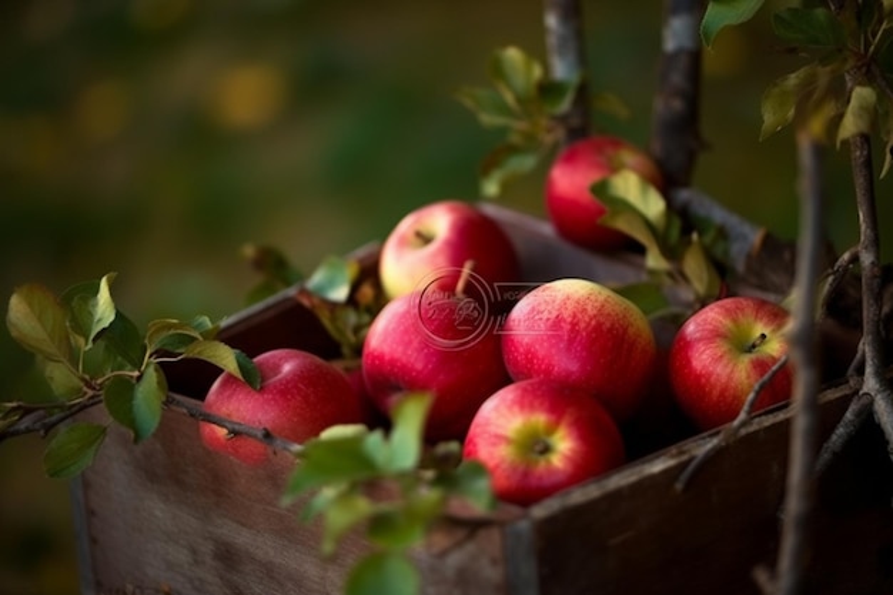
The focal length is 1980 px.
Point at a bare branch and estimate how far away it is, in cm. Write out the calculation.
Location: (234, 425)
Edge pixels: (166, 400), (303, 451)
Span in the image = sqrt((303 - 166)**2 + (451 - 400)**2) = 146 px
Actual span ~ 6.7 cm
Distance from the camera = focal length * actual span / span in the image = 1980 * 6.7 / 146 = 90.9 cm
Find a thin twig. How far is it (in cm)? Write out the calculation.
Location: (729, 427)
Edge pixels: (676, 490), (788, 354)
Span in the image = sqrt((788 - 676)**2 + (490 - 354)**2) = 176 px
Actual span ~ 7.7 cm
Distance from the camera = focal length * actual span / span in the image = 1980 * 7.7 / 176 = 86.6 cm
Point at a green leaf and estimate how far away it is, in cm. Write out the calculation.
Location: (337, 463)
Edge pixels: (288, 481), (385, 444)
Span in the image = sqrt((385 - 288)**2 + (481 - 444)**2) = 104 px
Actual span ~ 4.2 cm
Distance from the camera = focal length * actual span / span in the image = 1980 * 4.2 / 104 = 80.0 cm
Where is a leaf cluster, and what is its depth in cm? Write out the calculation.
Location: (522, 114)
Edge pixels: (481, 193), (545, 72)
Span in the image = sqrt((545 - 481)**2 + (193 - 72)**2) = 137 px
Actual span ~ 8.7 cm
Distance from the camera = focal length * actual span / span in the image = 1980 * 8.7 / 137 = 125.7 cm
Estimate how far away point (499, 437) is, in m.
0.888
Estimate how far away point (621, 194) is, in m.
1.150
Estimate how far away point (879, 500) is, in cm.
95.6
